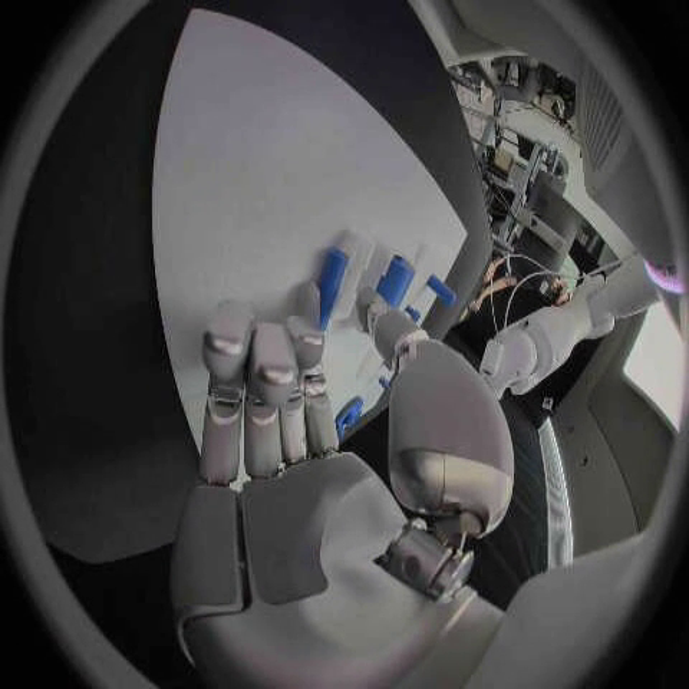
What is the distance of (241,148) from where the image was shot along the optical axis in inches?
2.37

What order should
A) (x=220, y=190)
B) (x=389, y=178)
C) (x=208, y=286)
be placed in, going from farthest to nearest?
(x=389, y=178), (x=208, y=286), (x=220, y=190)

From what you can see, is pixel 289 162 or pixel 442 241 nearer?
pixel 289 162

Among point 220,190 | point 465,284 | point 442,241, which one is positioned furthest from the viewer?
point 465,284

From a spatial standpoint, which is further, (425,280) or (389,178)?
(425,280)

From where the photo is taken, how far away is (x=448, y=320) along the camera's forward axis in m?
0.549

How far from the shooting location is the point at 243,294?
10.2cm

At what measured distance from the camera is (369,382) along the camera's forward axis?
0.337 metres

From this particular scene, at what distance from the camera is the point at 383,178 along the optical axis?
0.114 meters

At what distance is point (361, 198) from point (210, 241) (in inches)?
3.66

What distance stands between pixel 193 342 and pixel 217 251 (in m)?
0.046

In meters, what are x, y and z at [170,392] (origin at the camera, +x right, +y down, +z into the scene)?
(-0.117, 0.028, 0.102)

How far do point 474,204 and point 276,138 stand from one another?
31.7 centimetres

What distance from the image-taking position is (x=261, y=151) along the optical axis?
66mm

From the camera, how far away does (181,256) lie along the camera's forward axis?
0.068m

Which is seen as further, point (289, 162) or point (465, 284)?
point (465, 284)

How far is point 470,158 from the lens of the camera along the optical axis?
16.2 centimetres

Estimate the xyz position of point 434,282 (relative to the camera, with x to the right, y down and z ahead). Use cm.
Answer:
(12.6, -6.5, 23.4)

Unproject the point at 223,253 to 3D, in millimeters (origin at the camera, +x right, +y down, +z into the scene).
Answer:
(-57, -35, 82)

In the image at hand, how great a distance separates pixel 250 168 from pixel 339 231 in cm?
6.6

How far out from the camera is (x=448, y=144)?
13.1 cm

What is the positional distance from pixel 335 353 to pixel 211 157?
0.171 metres

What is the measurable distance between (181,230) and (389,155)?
0.128 meters
